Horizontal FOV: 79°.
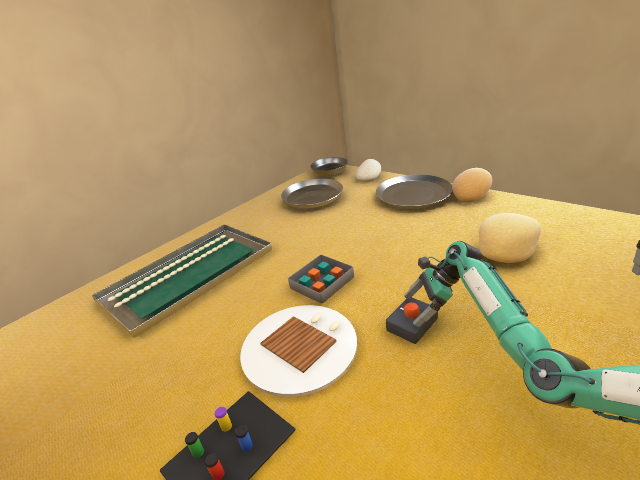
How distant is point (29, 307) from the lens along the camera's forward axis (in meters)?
2.196

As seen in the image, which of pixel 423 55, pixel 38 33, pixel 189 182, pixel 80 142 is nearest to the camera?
pixel 38 33

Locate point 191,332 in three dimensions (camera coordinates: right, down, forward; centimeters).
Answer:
(-41.6, 29.9, 126.5)

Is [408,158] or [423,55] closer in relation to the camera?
[423,55]

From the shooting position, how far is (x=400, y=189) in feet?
6.438

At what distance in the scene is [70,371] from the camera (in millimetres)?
1188

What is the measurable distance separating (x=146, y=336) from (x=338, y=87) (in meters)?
2.966

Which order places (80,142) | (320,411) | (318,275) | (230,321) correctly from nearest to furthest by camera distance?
(320,411)
(230,321)
(318,275)
(80,142)

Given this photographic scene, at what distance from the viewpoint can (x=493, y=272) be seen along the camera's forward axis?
95.7 centimetres

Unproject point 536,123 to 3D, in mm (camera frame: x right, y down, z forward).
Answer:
(1462, -787, 2639)

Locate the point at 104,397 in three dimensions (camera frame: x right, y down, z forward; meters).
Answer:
(-0.597, 0.436, 1.082)

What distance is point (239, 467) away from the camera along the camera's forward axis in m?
0.852

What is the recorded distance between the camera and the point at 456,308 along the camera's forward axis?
1192mm

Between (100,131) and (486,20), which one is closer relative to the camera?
(100,131)

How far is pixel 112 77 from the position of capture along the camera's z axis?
220.8cm

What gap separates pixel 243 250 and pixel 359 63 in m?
2.407

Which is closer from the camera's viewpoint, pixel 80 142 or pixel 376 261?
pixel 376 261

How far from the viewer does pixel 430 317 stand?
1060mm

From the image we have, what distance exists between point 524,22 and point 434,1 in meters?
0.635

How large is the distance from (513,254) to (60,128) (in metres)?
2.270

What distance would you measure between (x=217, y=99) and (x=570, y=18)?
7.331 feet

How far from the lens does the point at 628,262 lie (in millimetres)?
1265

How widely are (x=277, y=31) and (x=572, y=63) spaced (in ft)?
6.555
